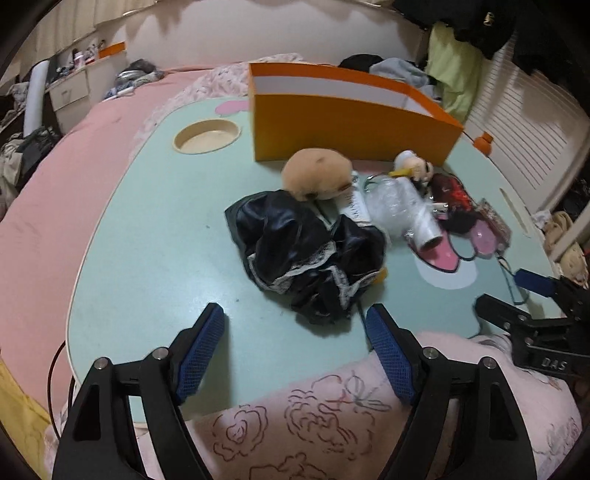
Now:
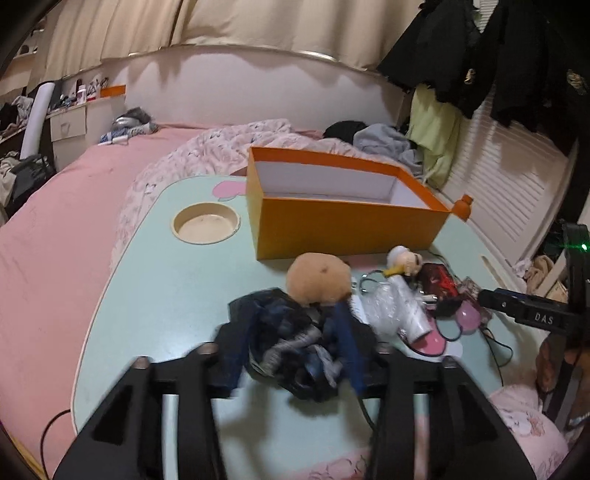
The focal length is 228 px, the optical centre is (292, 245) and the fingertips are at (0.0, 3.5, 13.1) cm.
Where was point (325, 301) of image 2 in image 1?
[322, 192]
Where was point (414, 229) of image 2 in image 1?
[425, 142]
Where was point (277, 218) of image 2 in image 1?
[272, 114]
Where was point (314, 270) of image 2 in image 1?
[310, 160]
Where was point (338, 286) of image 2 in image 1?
[336, 176]
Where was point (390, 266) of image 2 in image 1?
[397, 169]
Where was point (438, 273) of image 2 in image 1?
[451, 184]
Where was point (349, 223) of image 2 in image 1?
[350, 121]
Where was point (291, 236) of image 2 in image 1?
[290, 135]
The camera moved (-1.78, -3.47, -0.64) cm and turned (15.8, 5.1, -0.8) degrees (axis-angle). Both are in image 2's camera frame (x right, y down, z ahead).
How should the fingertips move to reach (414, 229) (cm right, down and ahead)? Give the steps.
Match in image 1: (425, 142)
Lens distortion: too large to triangulate
Depth by eye ≈ 24.0 cm
Right of the camera ≈ 14.3 cm
Down from the camera ≈ -1.8 cm
From the fingertips = (right, down, depth) - fingertips = (14.3, -1.8, 24.0) - (0.0, 3.5, 13.1) = (14.3, -5.3, 10.9) cm
If I closed now, would that point be between the fingertips? no
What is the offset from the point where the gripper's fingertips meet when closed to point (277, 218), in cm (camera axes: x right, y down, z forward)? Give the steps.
Match in image 1: (272, 114)
Lens distortion: too large to triangulate
Depth by eye ≈ 18.8 cm
Right of the camera = (x - centre x) · depth / focal length = (277 - 292) · 18.8 / 228 = -1.2 cm
Down from the camera = (y - centre y) · depth / focal length = (218 - 245) · 18.8 / 228 = -2.2 cm
From the fingertips = (right, down, depth) - fingertips = (-1.2, -2.2, 18.8) - (0.0, 3.5, 13.1) = (-1.2, -5.7, 5.7) cm
If I closed now, would that point be between the fingertips? no
